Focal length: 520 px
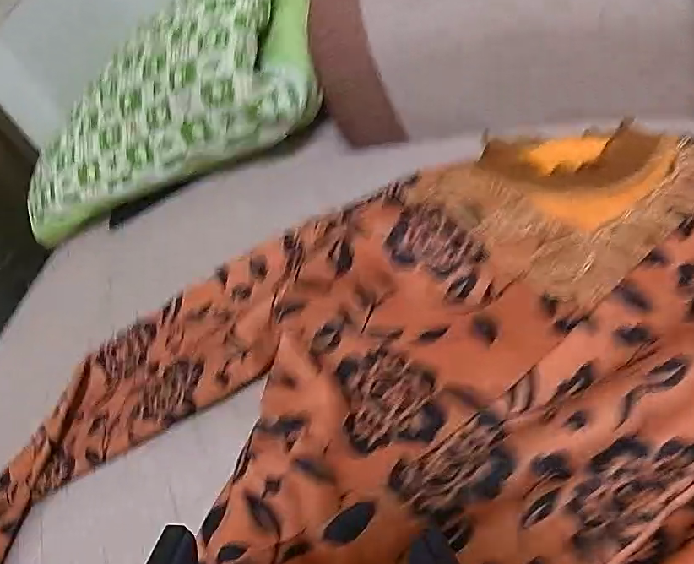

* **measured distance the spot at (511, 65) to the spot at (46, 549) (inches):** 23.9
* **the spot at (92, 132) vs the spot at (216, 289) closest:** spot at (216, 289)
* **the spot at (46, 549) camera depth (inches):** 12.7
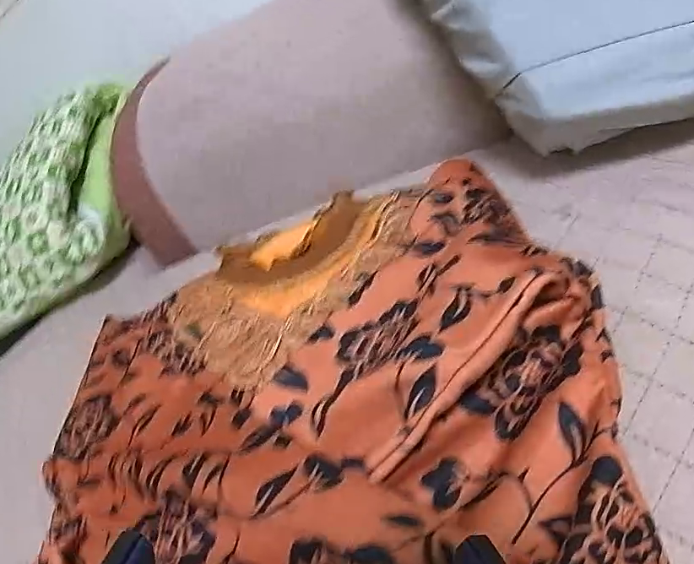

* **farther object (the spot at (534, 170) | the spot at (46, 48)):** spot at (46, 48)
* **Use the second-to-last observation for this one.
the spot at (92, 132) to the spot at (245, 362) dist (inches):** 17.9
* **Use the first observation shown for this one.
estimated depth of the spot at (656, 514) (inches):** 7.1
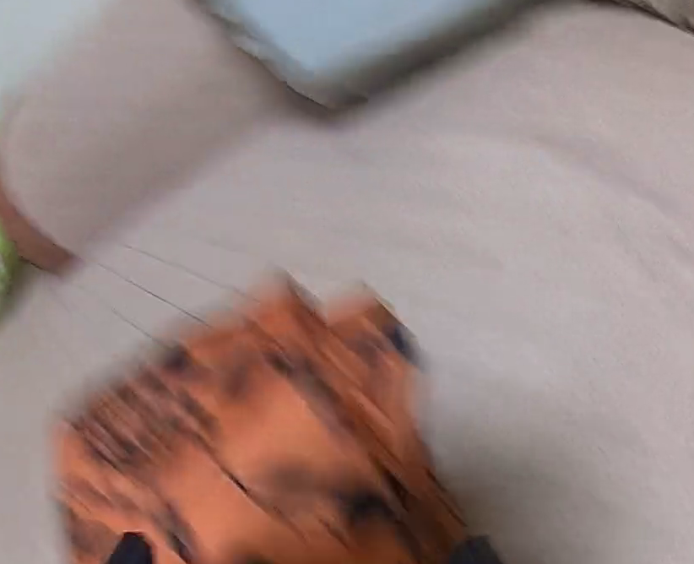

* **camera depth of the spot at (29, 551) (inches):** 14.2
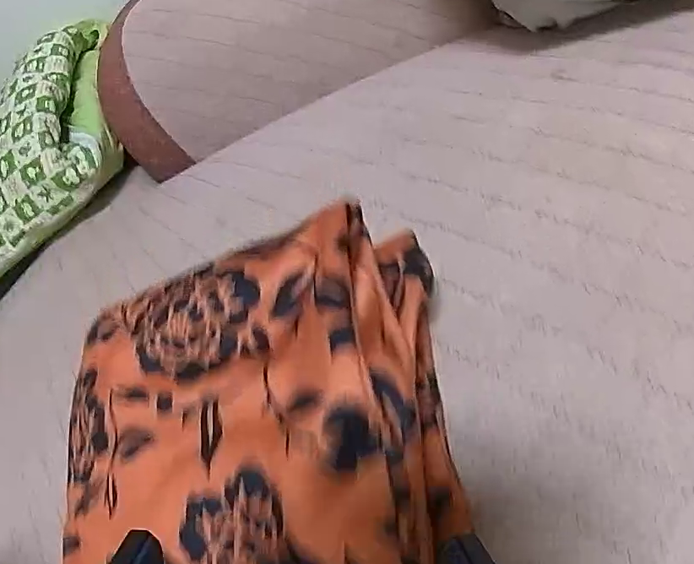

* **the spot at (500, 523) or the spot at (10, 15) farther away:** spot at (10, 15)
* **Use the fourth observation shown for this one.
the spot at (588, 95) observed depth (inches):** 12.2
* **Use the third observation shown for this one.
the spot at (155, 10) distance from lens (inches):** 19.2
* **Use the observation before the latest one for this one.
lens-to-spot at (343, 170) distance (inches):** 15.6
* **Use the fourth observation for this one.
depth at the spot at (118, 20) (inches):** 23.6
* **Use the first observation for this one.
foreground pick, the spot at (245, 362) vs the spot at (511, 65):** spot at (245, 362)
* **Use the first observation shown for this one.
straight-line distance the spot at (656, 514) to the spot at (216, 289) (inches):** 15.0
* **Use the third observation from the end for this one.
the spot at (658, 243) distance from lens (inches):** 11.1
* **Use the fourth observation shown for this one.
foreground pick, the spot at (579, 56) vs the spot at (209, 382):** spot at (209, 382)
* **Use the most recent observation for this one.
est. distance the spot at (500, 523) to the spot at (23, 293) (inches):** 28.0
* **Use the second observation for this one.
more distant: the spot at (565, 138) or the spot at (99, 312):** spot at (99, 312)
